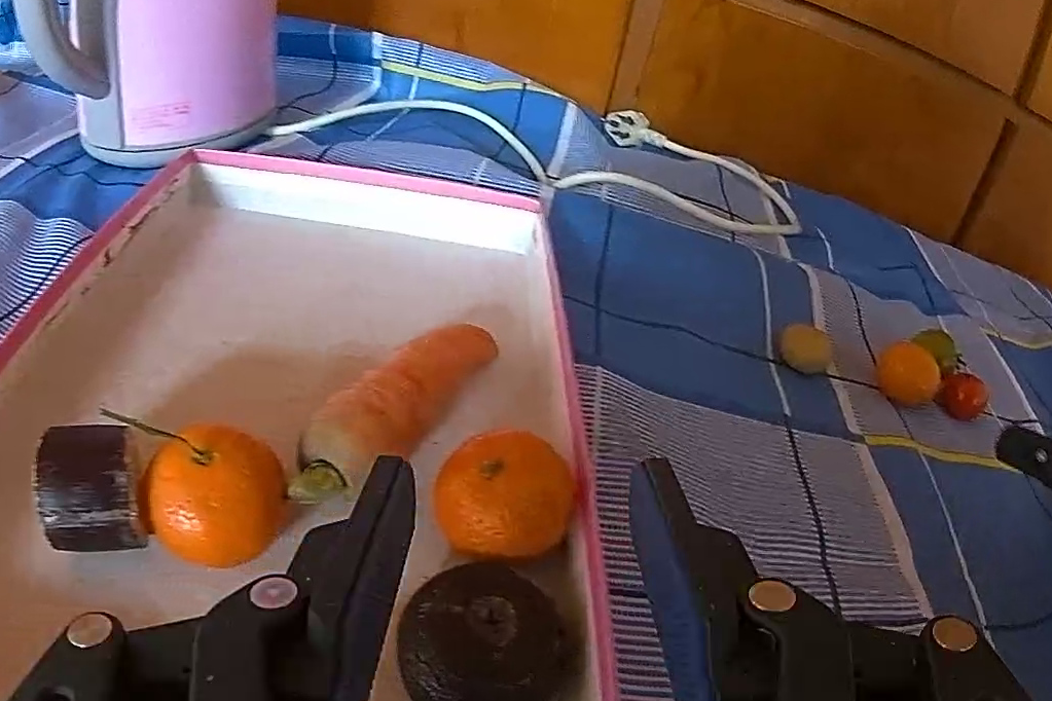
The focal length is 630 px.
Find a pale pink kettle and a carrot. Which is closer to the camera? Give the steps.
Pale pink kettle: at (161, 46), depth ≈ 29.5 cm
Carrot: at (384, 413), depth ≈ 17.6 cm
Compare the depths: 17.6 < 29.5
Closer to the camera: carrot
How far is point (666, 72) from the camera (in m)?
0.501
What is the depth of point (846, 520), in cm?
21.9
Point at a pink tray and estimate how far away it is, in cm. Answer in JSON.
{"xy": [242, 288], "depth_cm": 25.1}
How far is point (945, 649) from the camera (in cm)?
6.0
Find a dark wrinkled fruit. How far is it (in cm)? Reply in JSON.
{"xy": [481, 635], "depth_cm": 13.1}
